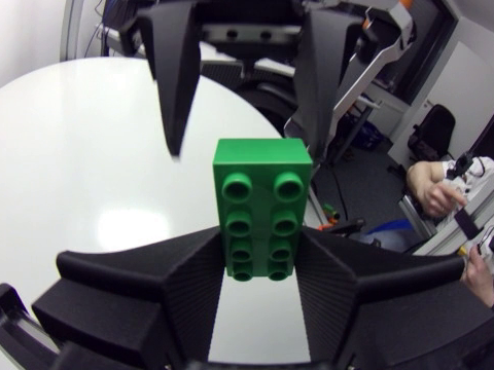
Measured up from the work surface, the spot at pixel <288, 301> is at 0 in.
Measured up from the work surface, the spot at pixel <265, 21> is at 12 in.
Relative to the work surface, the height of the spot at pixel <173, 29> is 12 in.
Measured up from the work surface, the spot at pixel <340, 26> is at 13 in.
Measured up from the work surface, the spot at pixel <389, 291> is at 11 in.
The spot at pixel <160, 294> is 11 in above the work surface.
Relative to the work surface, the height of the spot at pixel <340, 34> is 13 in.
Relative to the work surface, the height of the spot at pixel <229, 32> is 12 in.
